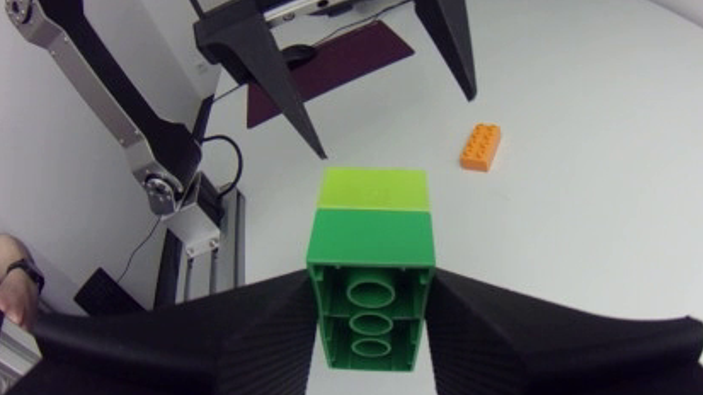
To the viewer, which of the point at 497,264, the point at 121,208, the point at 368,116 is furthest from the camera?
the point at 121,208

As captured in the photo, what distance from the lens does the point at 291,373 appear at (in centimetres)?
8.3

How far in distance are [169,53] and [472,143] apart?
275.0 cm

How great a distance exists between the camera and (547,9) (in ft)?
2.113

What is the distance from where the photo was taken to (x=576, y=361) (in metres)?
0.037

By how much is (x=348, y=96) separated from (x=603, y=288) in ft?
1.676

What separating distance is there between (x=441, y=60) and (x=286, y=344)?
0.642 m

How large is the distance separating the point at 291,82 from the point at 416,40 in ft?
2.069

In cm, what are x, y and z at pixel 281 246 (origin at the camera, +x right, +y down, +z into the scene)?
(-8.7, 6.0, 47.5)

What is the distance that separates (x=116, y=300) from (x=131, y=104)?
1064mm

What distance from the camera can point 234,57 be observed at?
199 millimetres

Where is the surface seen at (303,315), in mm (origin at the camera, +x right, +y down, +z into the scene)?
(-12, 30, 94)

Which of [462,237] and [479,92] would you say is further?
[479,92]

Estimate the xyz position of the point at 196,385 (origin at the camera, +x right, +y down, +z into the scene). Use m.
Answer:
(-0.019, 0.023, 0.041)

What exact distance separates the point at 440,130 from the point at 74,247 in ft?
4.891

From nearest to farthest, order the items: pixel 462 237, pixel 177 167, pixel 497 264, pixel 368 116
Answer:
pixel 497 264 → pixel 462 237 → pixel 177 167 → pixel 368 116

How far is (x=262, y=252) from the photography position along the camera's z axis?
47.9 cm

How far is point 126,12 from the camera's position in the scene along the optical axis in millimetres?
2027

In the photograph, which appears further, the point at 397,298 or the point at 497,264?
the point at 497,264

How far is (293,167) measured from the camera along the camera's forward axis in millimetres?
575

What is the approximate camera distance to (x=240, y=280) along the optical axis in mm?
446

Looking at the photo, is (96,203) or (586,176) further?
(96,203)

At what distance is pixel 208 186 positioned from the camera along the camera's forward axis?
48.3cm
